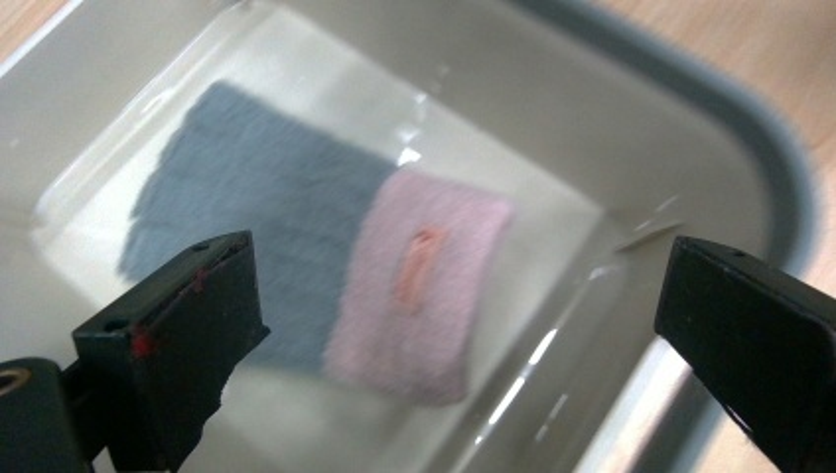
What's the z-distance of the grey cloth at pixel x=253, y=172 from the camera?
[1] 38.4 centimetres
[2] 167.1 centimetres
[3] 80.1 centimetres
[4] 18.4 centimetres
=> 4
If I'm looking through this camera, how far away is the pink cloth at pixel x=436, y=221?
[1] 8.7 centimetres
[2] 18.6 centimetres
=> 2
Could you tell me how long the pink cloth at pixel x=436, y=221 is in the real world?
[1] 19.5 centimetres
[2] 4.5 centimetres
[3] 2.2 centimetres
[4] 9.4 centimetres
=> 4
